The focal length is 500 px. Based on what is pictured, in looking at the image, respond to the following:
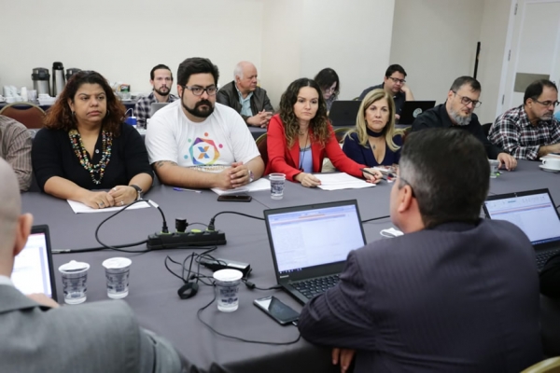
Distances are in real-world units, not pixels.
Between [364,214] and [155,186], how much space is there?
1.15 metres

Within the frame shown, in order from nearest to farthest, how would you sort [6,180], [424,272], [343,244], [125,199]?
[6,180], [424,272], [343,244], [125,199]

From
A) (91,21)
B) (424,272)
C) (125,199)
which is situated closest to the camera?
(424,272)

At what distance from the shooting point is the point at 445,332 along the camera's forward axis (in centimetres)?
111

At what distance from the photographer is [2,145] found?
2490mm

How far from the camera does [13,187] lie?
2.68 ft

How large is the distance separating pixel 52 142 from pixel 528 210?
227cm

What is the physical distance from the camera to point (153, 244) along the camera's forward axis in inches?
72.5

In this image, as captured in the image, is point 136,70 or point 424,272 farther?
point 136,70

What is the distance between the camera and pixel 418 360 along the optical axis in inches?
43.8

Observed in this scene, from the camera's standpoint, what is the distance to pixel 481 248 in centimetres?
117

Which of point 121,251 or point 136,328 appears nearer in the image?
point 136,328

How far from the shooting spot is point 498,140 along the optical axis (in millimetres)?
3965

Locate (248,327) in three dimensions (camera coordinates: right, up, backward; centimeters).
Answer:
(-8, -38, -133)

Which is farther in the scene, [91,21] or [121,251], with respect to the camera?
[91,21]

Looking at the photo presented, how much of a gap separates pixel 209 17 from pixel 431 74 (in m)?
3.37

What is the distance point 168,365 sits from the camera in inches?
35.6

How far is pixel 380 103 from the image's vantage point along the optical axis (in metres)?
3.24

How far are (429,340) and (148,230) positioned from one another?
50.0 inches

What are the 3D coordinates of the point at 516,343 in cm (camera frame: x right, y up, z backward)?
(55, -36, -115)

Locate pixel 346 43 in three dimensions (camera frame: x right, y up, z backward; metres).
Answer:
(0.84, 1.80, -6.25)

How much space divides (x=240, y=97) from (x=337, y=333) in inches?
186

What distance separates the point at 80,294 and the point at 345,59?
17.8 feet
